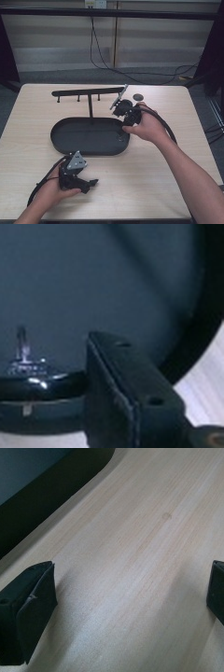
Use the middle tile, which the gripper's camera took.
[INFO] farther of pixel (9, 269) and pixel (119, 400): pixel (9, 269)
[INFO] real distance pixel (157, 364) to pixel (72, 444): 5.2 centimetres
[INFO] pixel (182, 294) z-depth: 21.8 centimetres
[INFO] range to pixel (157, 364): 21.5 centimetres
[INFO] pixel (72, 444) camera depth: 20.7 centimetres
[INFO] pixel (163, 275) depth from viewpoint: 21.6 centimetres
[INFO] distance from pixel (119, 400) to pixel (182, 294): 13.9 centimetres
